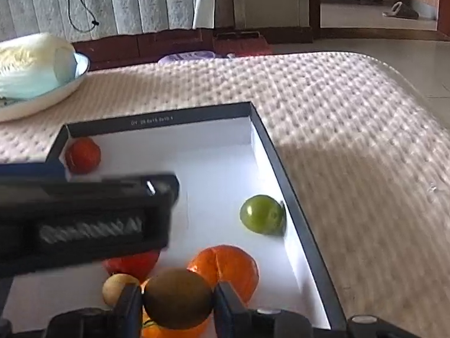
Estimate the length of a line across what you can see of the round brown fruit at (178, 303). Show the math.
Real size ≈ 2.0 cm
Edges: (178, 269), (178, 329)
Apparent size = 329 - 269 = 60 px
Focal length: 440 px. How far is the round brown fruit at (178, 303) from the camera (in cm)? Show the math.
Depth = focal length * real size / apparent size = 440 * 2.0 / 60 = 14.7 cm
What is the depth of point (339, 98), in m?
0.46
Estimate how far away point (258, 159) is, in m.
0.36
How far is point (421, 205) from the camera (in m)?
0.29
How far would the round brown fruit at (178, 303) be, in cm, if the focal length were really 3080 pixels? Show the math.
Depth = focal length * real size / apparent size = 3080 * 2.0 / 60 = 102.7 cm
